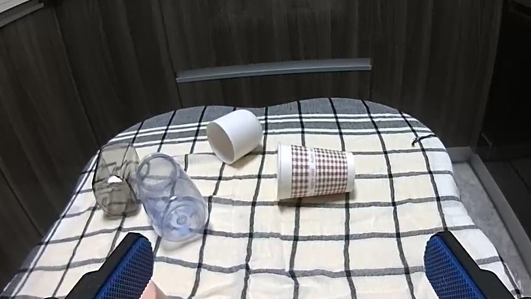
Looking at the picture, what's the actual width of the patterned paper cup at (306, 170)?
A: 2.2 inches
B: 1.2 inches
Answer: A
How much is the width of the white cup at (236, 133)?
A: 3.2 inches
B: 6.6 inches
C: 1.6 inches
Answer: A
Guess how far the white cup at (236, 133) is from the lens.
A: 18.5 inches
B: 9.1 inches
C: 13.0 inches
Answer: A
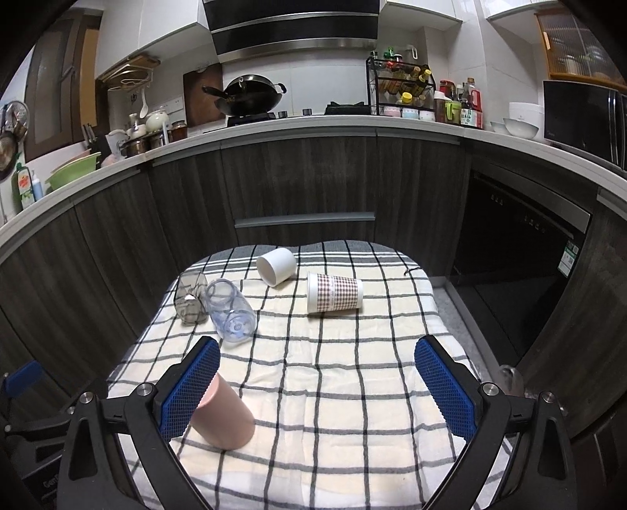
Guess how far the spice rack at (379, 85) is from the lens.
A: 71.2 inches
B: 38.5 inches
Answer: B
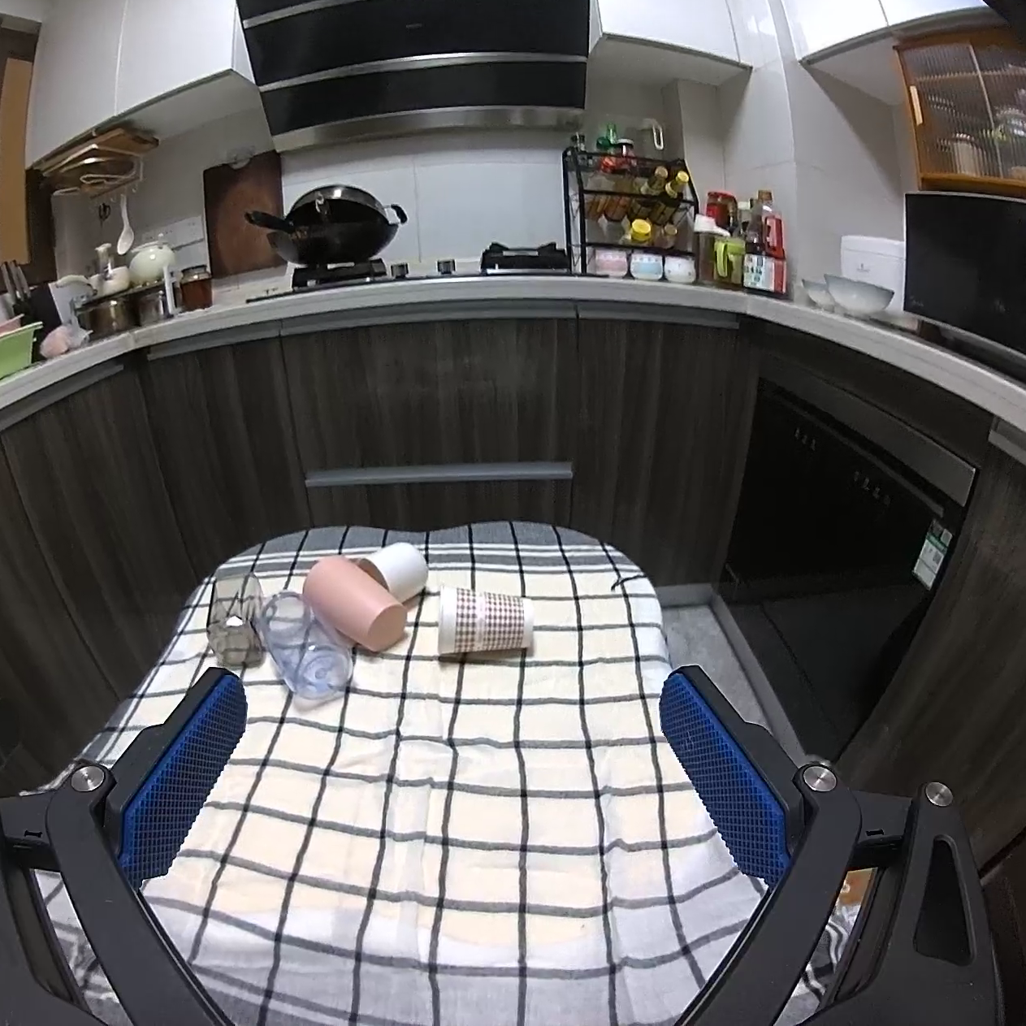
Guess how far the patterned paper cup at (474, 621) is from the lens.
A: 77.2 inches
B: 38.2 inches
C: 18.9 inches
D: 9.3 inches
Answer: C
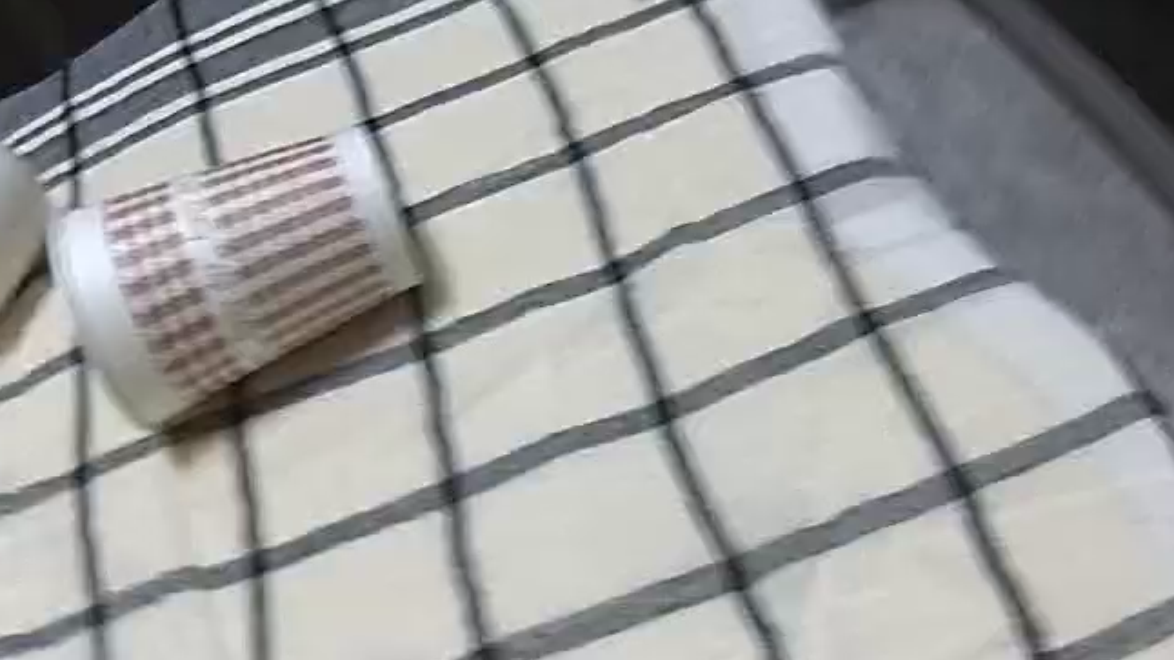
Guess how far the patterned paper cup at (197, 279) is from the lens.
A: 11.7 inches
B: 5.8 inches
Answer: A
